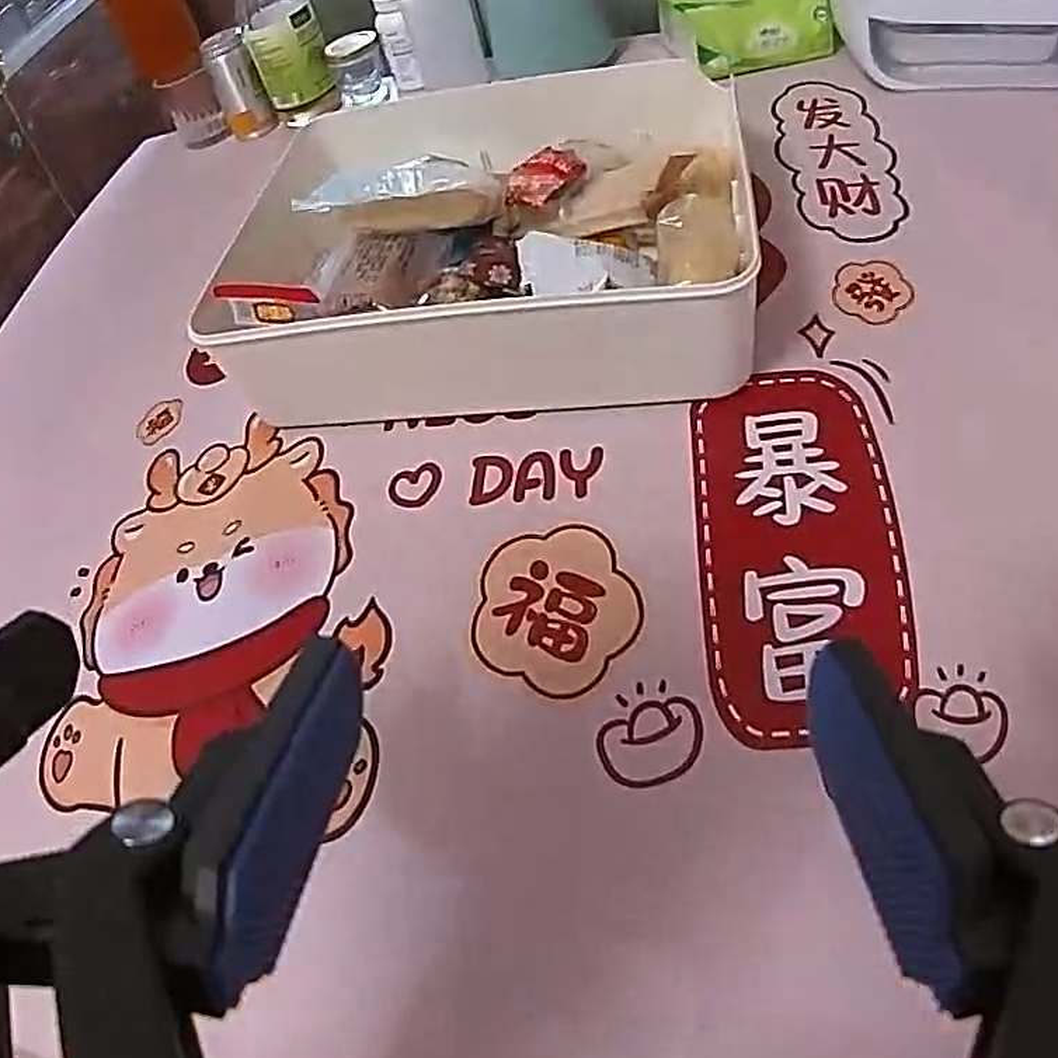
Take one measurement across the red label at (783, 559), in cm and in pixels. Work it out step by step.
True size ≈ 9.6 cm
Edge pixels: (700, 568), (901, 548)
Size in pixels = √((901 − 700)² + (568 − 548)²) = 202 px
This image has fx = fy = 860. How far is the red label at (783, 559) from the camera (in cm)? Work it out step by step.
Depth = focal length × true size / size in pixels = 860 × 9.6 / 202 = 40.9 cm
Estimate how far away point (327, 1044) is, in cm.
27.1
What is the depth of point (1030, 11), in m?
0.540
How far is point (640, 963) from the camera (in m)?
0.281
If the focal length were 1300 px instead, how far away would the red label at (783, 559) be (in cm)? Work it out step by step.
Depth = focal length × true size / size in pixels = 1300 × 9.6 / 202 = 61.8 cm
